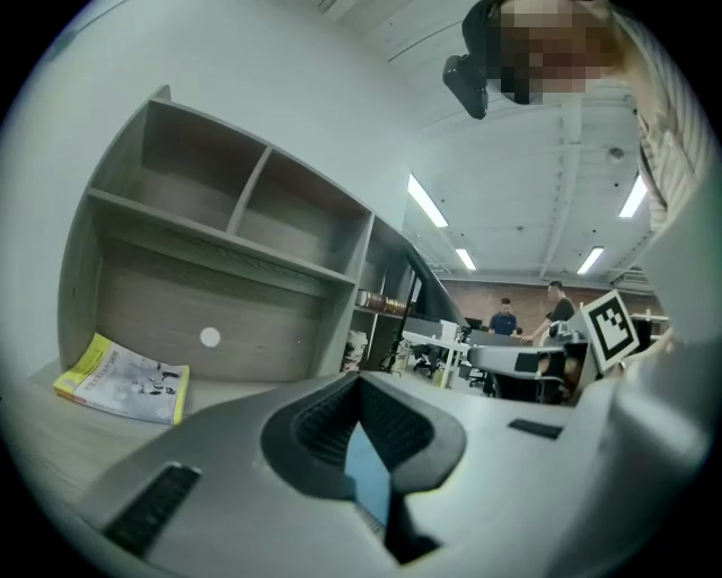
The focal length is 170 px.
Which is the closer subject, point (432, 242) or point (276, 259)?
point (276, 259)

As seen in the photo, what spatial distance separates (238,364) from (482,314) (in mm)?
5110

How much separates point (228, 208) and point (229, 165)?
0.376 feet

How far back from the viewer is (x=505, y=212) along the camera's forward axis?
207.4 centimetres

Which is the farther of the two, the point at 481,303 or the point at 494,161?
the point at 481,303

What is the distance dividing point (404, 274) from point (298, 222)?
1.351 feet

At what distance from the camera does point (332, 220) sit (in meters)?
0.53

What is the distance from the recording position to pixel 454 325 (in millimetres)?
2241

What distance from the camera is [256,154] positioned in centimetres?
28.0

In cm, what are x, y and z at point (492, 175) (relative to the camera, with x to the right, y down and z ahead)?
(170.3, -142.8, 158.1)

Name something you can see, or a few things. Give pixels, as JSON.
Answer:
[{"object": "blue notebook", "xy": [367, 480]}]

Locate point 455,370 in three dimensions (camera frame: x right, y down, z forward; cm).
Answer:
(160.7, 135.9, 242.0)

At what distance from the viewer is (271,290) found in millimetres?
426

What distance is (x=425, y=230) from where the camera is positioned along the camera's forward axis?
10.847ft

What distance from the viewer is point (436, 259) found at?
4360 millimetres

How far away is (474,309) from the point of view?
4090 millimetres

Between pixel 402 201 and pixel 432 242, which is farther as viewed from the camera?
pixel 432 242

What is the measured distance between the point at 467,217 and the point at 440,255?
1701mm
